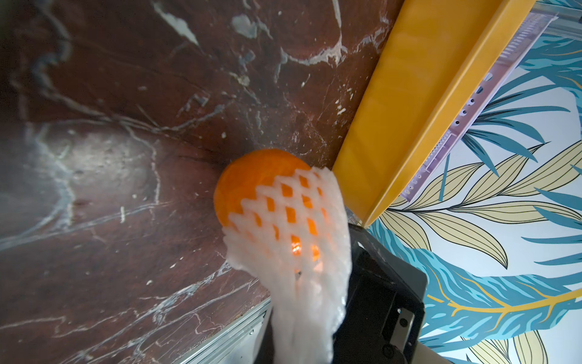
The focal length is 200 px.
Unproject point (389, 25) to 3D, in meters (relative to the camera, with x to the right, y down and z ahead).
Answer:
(0.080, -0.118, 0.164)

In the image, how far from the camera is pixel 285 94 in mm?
125

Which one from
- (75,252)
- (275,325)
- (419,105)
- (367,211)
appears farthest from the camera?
(367,211)

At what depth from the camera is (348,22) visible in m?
0.129

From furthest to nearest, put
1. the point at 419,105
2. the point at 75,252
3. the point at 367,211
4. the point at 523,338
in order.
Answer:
the point at 523,338 → the point at 367,211 → the point at 419,105 → the point at 75,252

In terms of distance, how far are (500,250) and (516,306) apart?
0.417ft

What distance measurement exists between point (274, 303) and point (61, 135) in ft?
0.290

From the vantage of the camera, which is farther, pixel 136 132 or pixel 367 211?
pixel 367 211

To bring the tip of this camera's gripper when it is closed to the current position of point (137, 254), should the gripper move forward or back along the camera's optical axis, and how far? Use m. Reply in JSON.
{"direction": "forward", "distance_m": 0.018}

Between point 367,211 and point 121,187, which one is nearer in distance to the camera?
point 121,187

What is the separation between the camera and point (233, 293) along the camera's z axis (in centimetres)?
24.3

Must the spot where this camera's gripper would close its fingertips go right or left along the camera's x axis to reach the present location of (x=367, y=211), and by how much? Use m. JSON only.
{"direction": "right", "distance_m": 0.078}

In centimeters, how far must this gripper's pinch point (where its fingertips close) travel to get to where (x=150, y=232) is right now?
8.2

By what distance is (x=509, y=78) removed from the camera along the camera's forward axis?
0.518 meters

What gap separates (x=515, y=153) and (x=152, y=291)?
76.3 cm

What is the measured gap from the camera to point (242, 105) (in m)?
0.108

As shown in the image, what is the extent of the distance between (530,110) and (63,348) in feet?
2.769

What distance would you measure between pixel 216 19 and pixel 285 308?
0.103 meters

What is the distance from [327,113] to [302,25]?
0.074 meters

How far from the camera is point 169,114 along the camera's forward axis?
0.280ft

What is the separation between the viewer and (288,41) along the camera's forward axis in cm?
10.6

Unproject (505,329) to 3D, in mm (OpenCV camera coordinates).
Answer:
(537, 344, 506)

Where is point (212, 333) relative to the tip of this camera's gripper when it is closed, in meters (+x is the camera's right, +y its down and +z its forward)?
(-0.103, 0.137, 0.172)

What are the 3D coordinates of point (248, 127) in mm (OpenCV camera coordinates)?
(-24, -30, 119)

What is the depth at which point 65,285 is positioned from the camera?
0.094 meters

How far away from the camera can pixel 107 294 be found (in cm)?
11.3

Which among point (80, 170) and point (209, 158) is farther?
point (209, 158)
